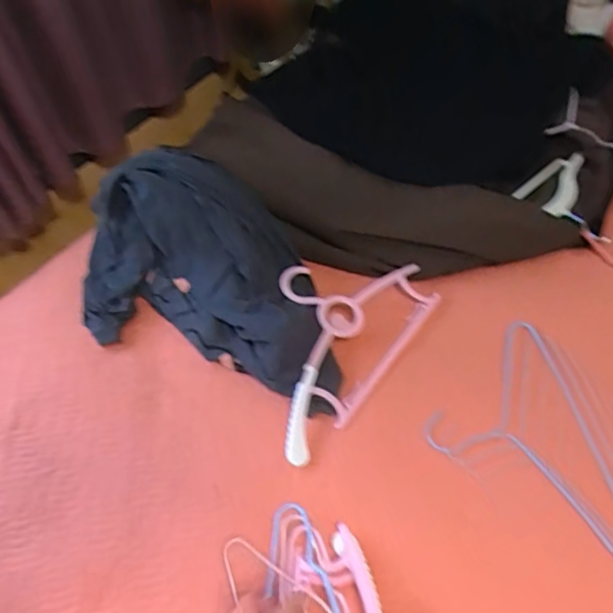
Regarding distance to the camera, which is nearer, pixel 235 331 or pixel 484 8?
pixel 235 331

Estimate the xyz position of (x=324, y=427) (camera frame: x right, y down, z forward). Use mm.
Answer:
(20, 136, 633)

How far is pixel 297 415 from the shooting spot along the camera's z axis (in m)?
0.63

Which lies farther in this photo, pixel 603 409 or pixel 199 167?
pixel 199 167

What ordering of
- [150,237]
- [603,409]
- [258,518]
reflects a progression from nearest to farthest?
[258,518] < [603,409] < [150,237]

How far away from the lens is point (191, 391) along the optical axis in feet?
2.19

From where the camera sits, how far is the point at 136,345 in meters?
0.72

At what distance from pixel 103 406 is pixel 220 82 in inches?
54.20

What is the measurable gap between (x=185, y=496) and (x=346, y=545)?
0.18m

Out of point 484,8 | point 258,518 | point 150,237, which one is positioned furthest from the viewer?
point 484,8

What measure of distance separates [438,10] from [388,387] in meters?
0.88

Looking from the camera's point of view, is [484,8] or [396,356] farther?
[484,8]

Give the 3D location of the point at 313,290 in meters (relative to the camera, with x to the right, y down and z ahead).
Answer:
(0.010, -0.021, 0.725)

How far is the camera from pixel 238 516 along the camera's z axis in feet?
1.92

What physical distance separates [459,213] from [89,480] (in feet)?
1.89

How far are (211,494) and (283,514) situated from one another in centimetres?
8.4

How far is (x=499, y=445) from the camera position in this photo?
605 millimetres

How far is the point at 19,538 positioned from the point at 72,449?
0.333 feet

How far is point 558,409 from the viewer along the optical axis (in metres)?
0.63

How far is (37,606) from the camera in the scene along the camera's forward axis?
55.5 centimetres

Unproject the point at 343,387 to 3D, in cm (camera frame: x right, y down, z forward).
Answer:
(4.3, 9.5, 65.9)

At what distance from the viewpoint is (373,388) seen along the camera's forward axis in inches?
26.04

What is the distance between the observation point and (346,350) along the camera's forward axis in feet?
2.27
